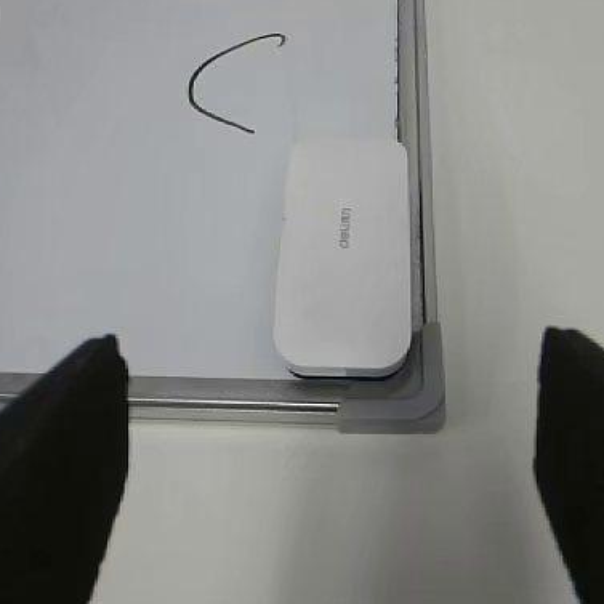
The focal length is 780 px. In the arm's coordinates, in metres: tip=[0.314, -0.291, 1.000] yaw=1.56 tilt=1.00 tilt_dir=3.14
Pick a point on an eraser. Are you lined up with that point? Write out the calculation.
Eraser: pixel (342, 255)
Spot straight below the gripper: (325, 596)
Offset right in the picture ≈ 0.009 m
Offset up in the picture ≈ 0.140 m
Picture right, in the arm's axes = (cos(yaw), sin(yaw)) = (cos(1.56), sin(1.56)) = (0.011, 1.000)
Picture up, in the arm's axes = (-sin(yaw), cos(yaw)) = (-1.000, 0.011)
Move = offset right * picture right + offset up * picture up = 0.009 * (0.011, 1.000) + 0.140 * (-1.000, 0.011) = (-0.140, 0.011) m
New position = tip + move = (0.314, -0.291) + (-0.140, 0.011) = (0.174, -0.280) m
Distance to move = sqrt((-0.140)^2 + 0.011^2) = 0.140 m
Lined up (within 0.02 m)? 0.140 >= 0.02, so no
